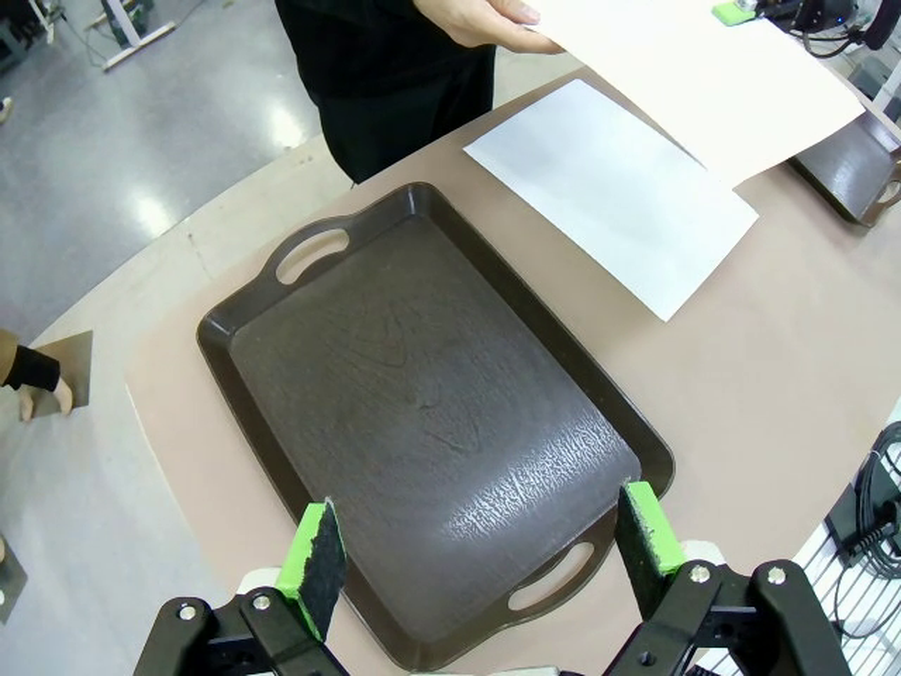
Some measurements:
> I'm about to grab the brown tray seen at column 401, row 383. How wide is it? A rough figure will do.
258 millimetres.
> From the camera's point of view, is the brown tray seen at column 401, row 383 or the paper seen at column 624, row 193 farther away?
The paper.
